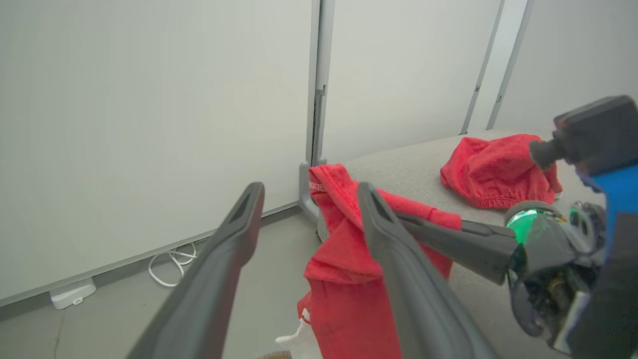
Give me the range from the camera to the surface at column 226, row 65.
60.3cm
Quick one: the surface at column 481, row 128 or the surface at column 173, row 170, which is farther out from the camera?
the surface at column 481, row 128
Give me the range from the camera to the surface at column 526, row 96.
118.8cm
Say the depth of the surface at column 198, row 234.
74.0cm
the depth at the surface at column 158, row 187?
62.1cm
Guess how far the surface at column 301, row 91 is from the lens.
75.5cm
